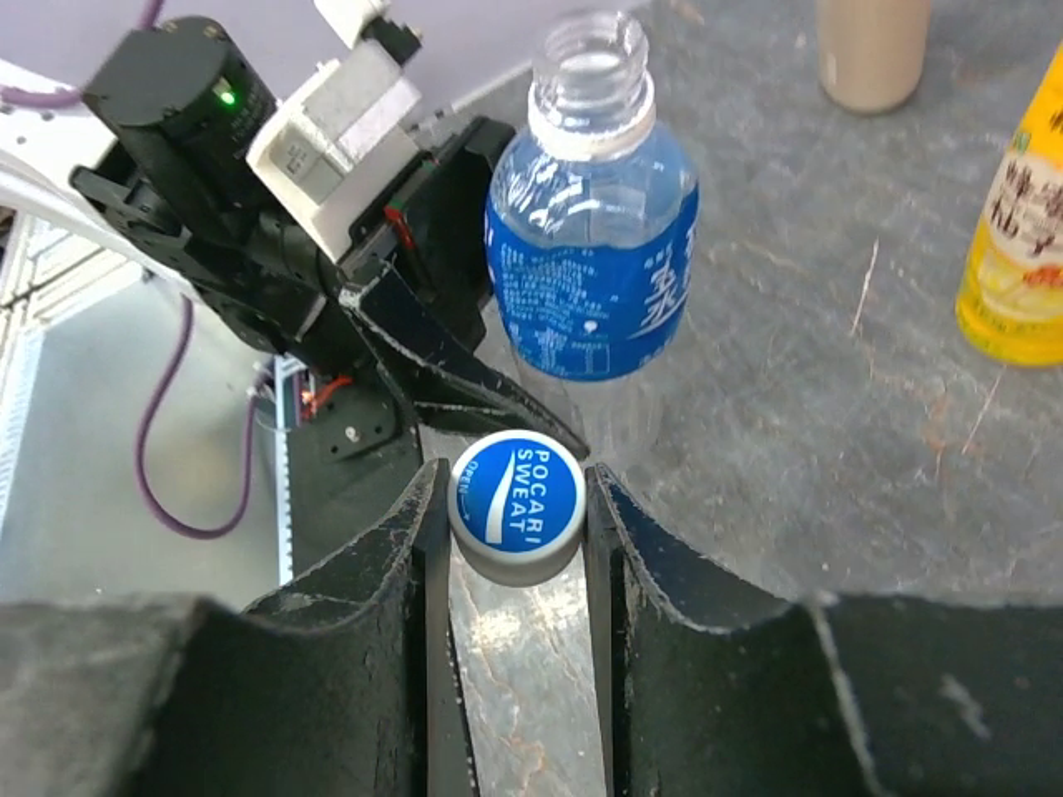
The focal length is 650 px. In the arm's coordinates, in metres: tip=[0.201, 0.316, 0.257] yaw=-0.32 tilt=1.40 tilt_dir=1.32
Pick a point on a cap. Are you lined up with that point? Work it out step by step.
Cap: pixel (517, 495)
Spot straight below the gripper: (519, 477)
Offset right in the picture ≈ 0.008 m
Offset up in the picture ≈ -0.012 m
Picture right, in the arm's axes = (cos(yaw), sin(yaw)) = (cos(-0.32), sin(-0.32)) = (0.949, -0.315)
Picture up, in the arm's axes = (-sin(yaw), cos(yaw)) = (0.315, 0.949)
Move = offset right * picture right + offset up * picture up = 0.008 * (0.949, -0.315) + (-0.012) * (0.315, 0.949) = (0.004, -0.014) m
Goal = tip + move = (0.201, 0.316) + (0.004, -0.014) = (0.205, 0.302) m
Length of the move = sqrt(0.004^2 + (-0.014)^2) = 0.015 m
Lined up (within 0.02 m)? 0.015 < 0.02, so yes
